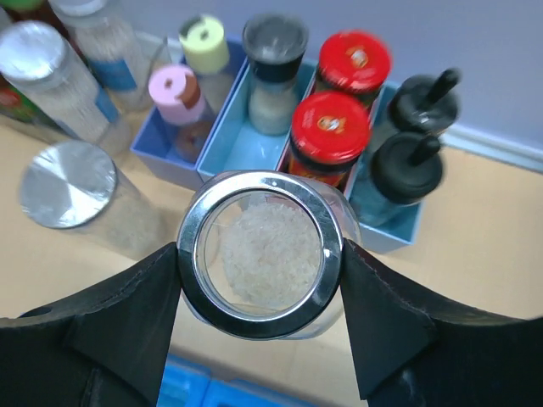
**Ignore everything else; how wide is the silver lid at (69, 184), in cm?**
About 6.7 cm

